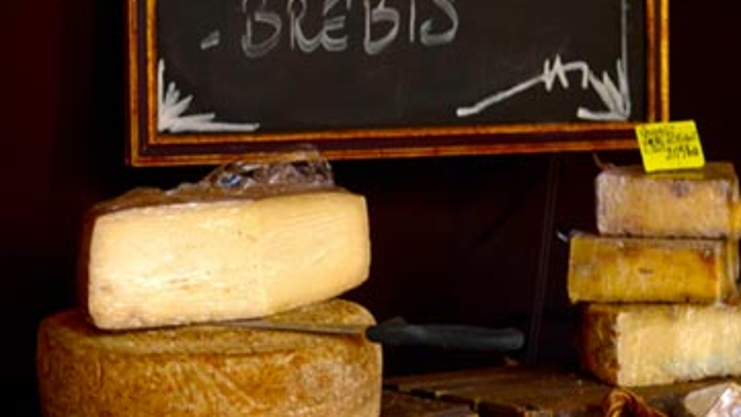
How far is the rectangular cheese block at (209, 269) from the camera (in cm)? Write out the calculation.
Edge pixels: (84, 267), (370, 239)
Real size ≈ 36.9 cm
Apparent size = √((370 - 84)² + (267 - 239)²) = 287 px
Focal length ≈ 1760 px
Distance = focal length · real size / apparent size = 1760 · 36.9 / 287 = 226.3 cm
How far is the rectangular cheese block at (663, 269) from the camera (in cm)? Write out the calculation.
Edge pixels: (567, 269), (739, 269)
Real size ≈ 27.2 cm
Apparent size = 739 - 567 = 172 px
Distance = focal length · real size / apparent size = 1760 · 27.2 / 172 = 278.3 cm
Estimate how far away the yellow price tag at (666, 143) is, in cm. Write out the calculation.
Edge pixels: (637, 146), (702, 146)
Real size ≈ 10.8 cm
Apparent size = 702 - 637 = 65 px
Distance = focal length · real size / apparent size = 1760 · 10.8 / 65 = 292.4 cm
